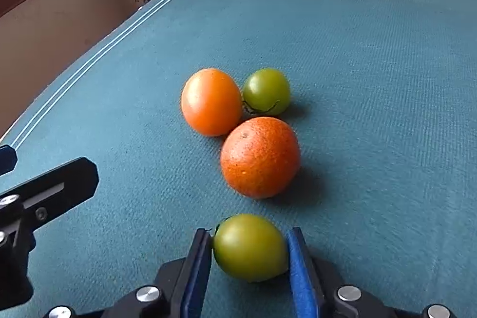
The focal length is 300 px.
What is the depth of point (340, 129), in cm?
17.3
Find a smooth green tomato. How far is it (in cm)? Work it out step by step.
Position in the image: (266, 92)
Endpoints: (242, 87), (290, 94)
Span in pixels = √((290 − 242)² + (94 − 87)²) = 49 px
Actual span ≈ 3.0 cm
Distance from the camera = focal length × actual span ÷ span in pixels = 300 × 3.0 ÷ 49 = 18.4 cm
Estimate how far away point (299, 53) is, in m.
0.233
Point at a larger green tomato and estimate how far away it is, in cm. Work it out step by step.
Position in the image: (250, 248)
Endpoints: (251, 214), (251, 281)
Span in pixels = 281 − 214 = 67 px
Actual span ≈ 2.6 cm
Distance from the camera = focal length × actual span ÷ span in pixels = 300 × 2.6 ÷ 67 = 11.6 cm
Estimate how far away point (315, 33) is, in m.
0.250
